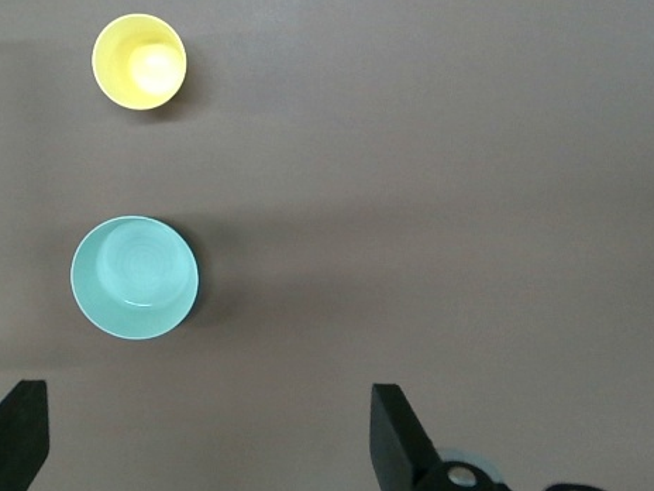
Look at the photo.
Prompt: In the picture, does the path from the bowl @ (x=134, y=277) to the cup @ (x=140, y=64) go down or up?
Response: up

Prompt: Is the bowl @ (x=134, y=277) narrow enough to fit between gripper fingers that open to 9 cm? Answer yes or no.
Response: no

